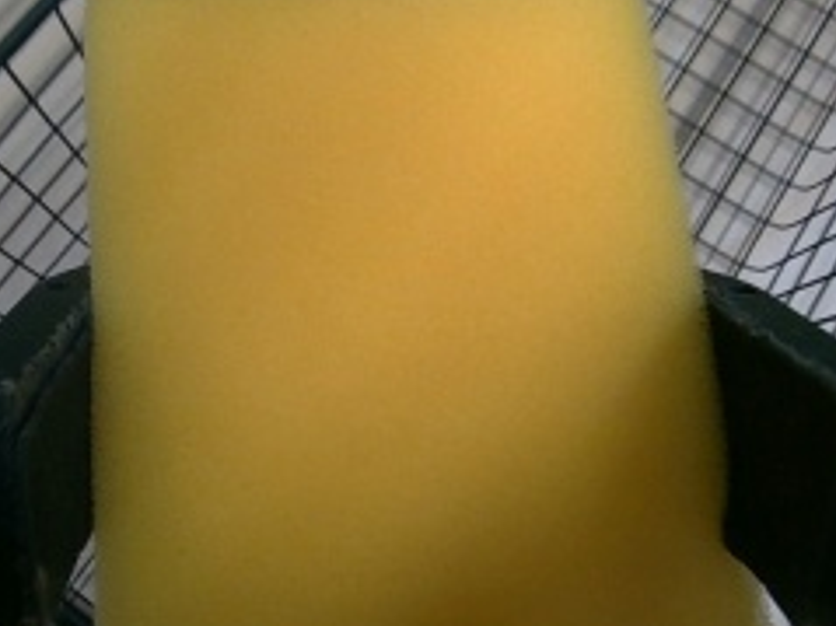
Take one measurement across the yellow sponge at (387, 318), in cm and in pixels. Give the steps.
Real size ≈ 6.6 cm
Edge pixels: (99, 324), (701, 312)
Size in pixels = √((701 − 99)² + (324 − 312)²) = 602 px
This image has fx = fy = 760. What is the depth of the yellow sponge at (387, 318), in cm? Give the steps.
Distance from the camera = focal length × real size ÷ size in pixels = 760 × 6.6 ÷ 602 = 8.3 cm
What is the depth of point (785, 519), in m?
0.072
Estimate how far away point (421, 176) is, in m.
0.084
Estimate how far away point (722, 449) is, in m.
0.081
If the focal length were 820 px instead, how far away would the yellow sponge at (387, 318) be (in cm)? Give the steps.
Distance from the camera = focal length × real size ÷ size in pixels = 820 × 6.6 ÷ 602 = 9.0 cm
